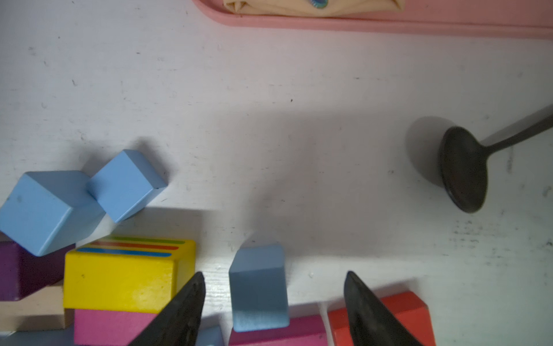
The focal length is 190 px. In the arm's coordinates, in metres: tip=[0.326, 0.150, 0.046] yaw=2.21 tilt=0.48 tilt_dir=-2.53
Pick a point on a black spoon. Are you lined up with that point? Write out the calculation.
Black spoon: pixel (462, 170)
Going straight down, the gripper lands at: (275, 272)
Error right in the picture ≈ 0.115 m
Error up in the picture ≈ 0.053 m
Picture right, in the arm's axes = (cos(yaw), sin(yaw)) = (cos(2.21), sin(2.21)) = (-0.597, 0.803)
Picture up, in the arm's axes = (-sin(yaw), cos(yaw)) = (-0.803, -0.597)
Move = error right × picture right + error up × picture up = 0.115 × (-0.597, 0.803) + 0.053 × (-0.803, -0.597) = (-0.111, 0.061) m
Goal = tip + move = (0.326, 0.150) + (-0.111, 0.061) = (0.215, 0.211) m
Distance to move = √((-0.111)² + 0.061²) = 0.127 m
Lined up (within 0.02 m)? 0.127 ≥ 0.02, so no
